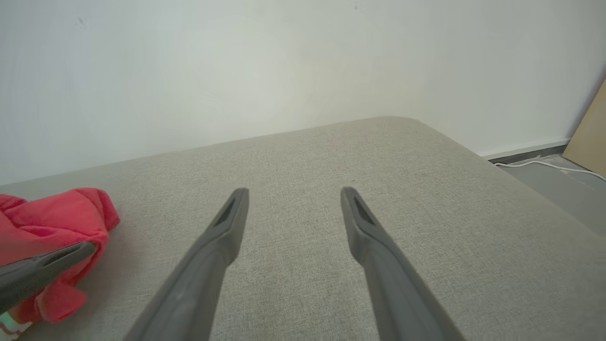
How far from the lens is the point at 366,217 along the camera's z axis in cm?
8.8

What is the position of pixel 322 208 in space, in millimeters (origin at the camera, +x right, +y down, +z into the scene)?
(23, 43, 258)

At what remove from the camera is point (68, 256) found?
14.9cm

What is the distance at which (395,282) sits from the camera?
63 mm

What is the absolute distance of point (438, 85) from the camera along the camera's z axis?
621mm

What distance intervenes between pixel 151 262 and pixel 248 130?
16.85 inches

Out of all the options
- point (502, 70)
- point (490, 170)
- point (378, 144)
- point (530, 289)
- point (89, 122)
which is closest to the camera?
point (530, 289)

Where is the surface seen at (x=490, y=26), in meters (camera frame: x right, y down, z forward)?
(0.475, -0.359, 0.560)

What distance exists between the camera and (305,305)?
0.181m

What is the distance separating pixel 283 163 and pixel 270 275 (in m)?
0.174

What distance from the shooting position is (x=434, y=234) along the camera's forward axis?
223 millimetres

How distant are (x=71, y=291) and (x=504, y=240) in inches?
14.44

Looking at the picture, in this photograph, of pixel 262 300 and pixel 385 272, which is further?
pixel 262 300

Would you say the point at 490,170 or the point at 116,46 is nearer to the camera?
the point at 490,170

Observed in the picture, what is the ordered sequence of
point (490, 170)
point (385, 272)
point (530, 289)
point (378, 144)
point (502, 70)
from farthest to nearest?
point (502, 70)
point (378, 144)
point (490, 170)
point (530, 289)
point (385, 272)

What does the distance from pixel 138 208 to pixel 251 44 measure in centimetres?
39.7

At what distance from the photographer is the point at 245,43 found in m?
0.498

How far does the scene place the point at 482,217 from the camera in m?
0.235

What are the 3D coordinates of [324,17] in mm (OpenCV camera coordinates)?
(49, -328, 496)

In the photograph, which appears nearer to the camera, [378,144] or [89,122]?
[378,144]

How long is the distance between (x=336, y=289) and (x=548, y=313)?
0.154 meters

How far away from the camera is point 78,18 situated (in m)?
0.421

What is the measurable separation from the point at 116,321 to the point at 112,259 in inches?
2.67
